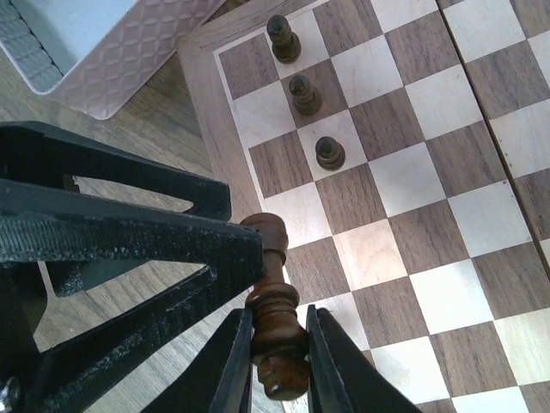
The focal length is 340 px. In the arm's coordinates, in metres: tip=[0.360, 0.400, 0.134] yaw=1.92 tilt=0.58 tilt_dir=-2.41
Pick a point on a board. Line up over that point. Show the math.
Board: pixel (415, 240)
Where the gripper would land: (278, 327)
Offset right in the picture: about 0.049 m
Offset up in the picture: about 0.024 m
Picture right, in the arm's axes = (cos(yaw), sin(yaw)) = (cos(1.92), sin(1.92)) = (-0.342, 0.940)
Picture up, in the arm's axes = (-sin(yaw), cos(yaw)) = (-0.940, -0.342)
Move = offset right * picture right + offset up * picture up = 0.049 * (-0.342, 0.940) + 0.024 * (-0.940, -0.342) = (-0.039, 0.038) m
Goal = tip + move = (0.360, 0.400) + (-0.039, 0.038) = (0.321, 0.438) m
Distance to move = sqrt((-0.039)^2 + 0.038^2) = 0.054 m
Lined up already (within 0.02 m)? 0.054 >= 0.02, so no
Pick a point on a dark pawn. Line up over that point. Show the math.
Dark pawn: pixel (287, 47)
Where the gripper would land: (278, 327)
Offset right in the picture: about -0.013 m (as if seen from straight overhead; perspective puts the point's pixel right of the landing spot)
Offset up in the picture: about 0.125 m
Picture right, in the arm's axes = (cos(yaw), sin(yaw)) = (cos(1.92), sin(1.92)) = (-0.342, 0.940)
Picture up, in the arm's axes = (-sin(yaw), cos(yaw)) = (-0.940, -0.342)
Move = offset right * picture right + offset up * picture up = -0.013 * (-0.342, 0.940) + 0.125 * (-0.940, -0.342) = (-0.113, -0.055) m
Goal = tip + move = (0.360, 0.400) + (-0.113, -0.055) = (0.247, 0.345) m
Distance to move = sqrt((-0.113)^2 + (-0.055)^2) = 0.126 m
Lined up already (within 0.02 m)? 0.126 >= 0.02, so no
